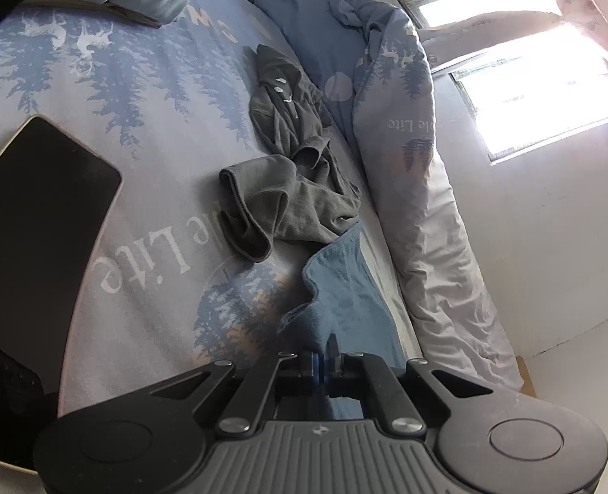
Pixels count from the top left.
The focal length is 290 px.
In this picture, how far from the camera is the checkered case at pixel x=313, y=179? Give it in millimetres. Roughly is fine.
Checkered case not visible
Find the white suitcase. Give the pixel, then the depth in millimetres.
White suitcase not visible
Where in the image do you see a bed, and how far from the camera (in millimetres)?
x=155, y=190, 172 millimetres
